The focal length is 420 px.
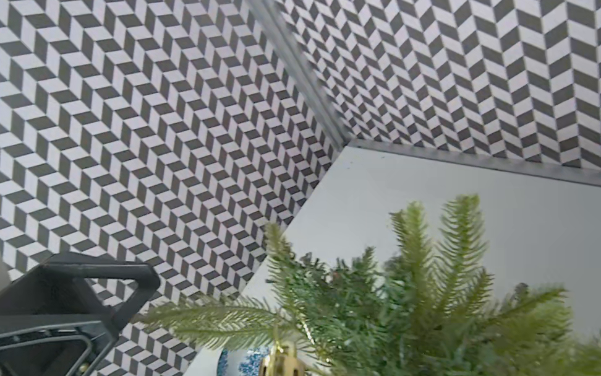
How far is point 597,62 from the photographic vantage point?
50.9cm

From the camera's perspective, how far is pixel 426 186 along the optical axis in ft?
2.42

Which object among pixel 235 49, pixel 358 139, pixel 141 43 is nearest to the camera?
pixel 141 43

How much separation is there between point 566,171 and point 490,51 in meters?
0.19

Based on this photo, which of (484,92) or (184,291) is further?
(184,291)

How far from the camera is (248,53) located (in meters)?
0.79

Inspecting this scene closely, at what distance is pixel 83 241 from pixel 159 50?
32.8 cm

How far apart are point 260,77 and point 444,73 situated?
33.1 centimetres

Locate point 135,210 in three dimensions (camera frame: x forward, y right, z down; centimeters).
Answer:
(70.7, -29.7, 3.8)

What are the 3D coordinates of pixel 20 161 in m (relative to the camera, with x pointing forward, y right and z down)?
(0.571, -0.423, -0.038)

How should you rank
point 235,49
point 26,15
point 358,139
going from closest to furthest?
point 26,15 < point 235,49 < point 358,139

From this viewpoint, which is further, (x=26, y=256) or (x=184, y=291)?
(x=184, y=291)

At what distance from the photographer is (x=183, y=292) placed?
804mm

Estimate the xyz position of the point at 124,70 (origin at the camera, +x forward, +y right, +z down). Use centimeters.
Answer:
(65.2, -28.5, -17.6)

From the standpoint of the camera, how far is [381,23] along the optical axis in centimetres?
64.4

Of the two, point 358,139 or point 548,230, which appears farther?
point 358,139

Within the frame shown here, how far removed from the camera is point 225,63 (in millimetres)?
768

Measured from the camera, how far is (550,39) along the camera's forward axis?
20.49 inches

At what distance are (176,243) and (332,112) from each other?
1.299ft

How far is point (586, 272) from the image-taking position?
21.40 inches

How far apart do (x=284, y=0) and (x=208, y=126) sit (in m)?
0.23

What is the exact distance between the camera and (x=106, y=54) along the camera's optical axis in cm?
62.9

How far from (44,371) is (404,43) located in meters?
0.60
